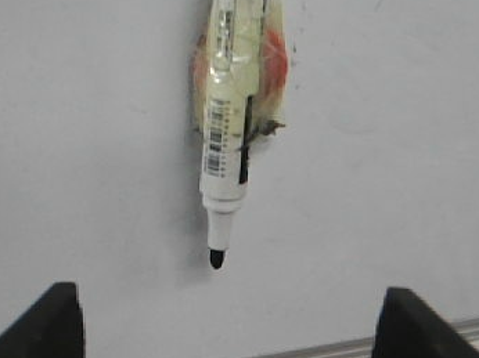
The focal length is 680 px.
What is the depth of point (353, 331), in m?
0.25
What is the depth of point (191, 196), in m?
0.23
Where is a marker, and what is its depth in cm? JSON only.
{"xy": [234, 36], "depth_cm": 19.4}
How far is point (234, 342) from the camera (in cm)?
24.7
